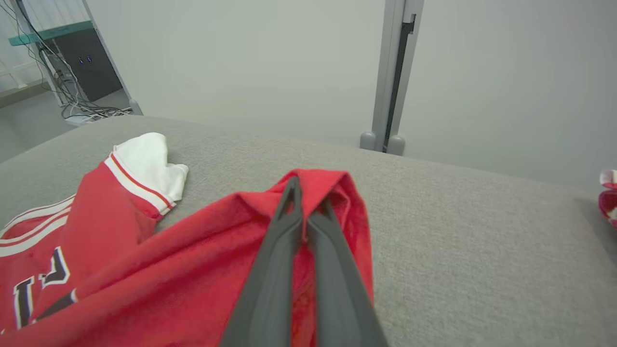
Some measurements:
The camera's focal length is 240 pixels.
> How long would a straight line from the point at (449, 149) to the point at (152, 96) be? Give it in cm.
101.2
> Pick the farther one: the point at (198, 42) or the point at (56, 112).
point at (56, 112)
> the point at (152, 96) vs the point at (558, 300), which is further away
point at (152, 96)
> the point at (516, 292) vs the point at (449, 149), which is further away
point at (449, 149)
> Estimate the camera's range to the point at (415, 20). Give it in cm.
42.8
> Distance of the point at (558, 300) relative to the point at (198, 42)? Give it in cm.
82.6
